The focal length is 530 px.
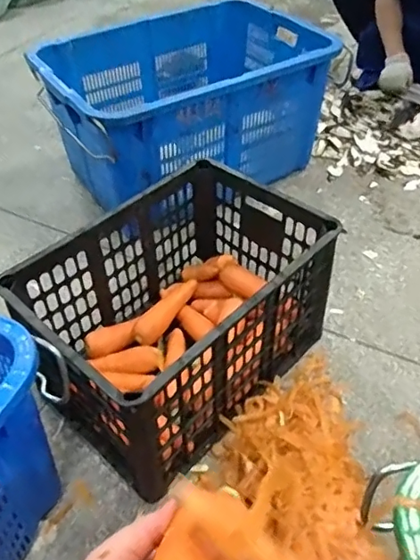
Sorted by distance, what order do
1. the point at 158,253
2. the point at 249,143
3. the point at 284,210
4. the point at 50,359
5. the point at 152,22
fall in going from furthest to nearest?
the point at 152,22, the point at 249,143, the point at 158,253, the point at 284,210, the point at 50,359

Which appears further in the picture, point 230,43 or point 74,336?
point 230,43

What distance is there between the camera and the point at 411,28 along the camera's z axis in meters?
1.61

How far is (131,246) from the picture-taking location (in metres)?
1.03

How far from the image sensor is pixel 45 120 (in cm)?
189.8

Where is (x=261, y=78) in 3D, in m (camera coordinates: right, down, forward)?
(0.119, -0.462, 1.205)

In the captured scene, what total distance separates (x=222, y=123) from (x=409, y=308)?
58.9cm

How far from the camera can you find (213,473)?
0.93m

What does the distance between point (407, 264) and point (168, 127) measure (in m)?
0.64

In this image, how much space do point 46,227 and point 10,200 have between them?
196 mm

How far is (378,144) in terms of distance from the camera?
5.209ft

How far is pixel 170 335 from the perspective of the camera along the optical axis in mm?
1093

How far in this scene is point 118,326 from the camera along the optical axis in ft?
3.47

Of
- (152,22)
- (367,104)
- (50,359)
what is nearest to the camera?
(50,359)

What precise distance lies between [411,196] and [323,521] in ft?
3.21

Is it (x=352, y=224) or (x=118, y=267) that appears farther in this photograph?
(x=352, y=224)

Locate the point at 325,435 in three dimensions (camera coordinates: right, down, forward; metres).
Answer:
(0.189, 0.253, 0.883)

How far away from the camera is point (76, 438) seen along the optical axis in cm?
95.9

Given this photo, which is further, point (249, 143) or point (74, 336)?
point (249, 143)

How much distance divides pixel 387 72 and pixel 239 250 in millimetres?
896

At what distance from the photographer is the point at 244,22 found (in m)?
1.56

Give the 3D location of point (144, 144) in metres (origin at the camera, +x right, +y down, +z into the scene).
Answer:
(-0.143, -0.298, 1.151)

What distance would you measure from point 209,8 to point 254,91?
0.46 m
